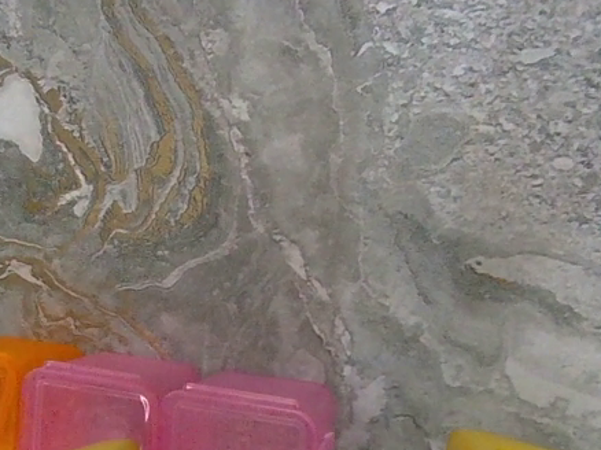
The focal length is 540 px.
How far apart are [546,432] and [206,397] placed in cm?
6.2

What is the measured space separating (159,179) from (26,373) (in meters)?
0.048

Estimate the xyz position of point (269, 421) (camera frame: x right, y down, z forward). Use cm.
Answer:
(-0.5, 3.2, 8.6)

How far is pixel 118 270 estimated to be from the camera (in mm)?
119

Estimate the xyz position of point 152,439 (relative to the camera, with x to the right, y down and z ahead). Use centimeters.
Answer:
(-2.6, 3.7, 9.0)

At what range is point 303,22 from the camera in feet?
0.365

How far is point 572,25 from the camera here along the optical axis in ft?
0.326

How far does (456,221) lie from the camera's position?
10.2cm

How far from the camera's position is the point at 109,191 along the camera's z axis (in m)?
0.120

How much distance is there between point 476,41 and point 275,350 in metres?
0.072

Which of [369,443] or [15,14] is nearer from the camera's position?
[369,443]

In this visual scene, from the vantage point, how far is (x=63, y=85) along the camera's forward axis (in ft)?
0.407

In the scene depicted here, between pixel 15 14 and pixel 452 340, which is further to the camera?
pixel 15 14

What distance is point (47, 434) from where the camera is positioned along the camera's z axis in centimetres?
9.5

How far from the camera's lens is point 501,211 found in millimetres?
101

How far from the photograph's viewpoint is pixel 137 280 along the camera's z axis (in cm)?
11.8

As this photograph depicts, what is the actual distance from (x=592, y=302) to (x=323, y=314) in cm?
4.9

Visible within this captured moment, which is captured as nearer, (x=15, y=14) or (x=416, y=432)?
(x=416, y=432)

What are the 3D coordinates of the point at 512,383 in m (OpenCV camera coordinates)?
(0.039, 0.030, 0.099)

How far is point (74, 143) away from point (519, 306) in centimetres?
10.1

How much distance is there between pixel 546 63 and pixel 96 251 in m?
0.100
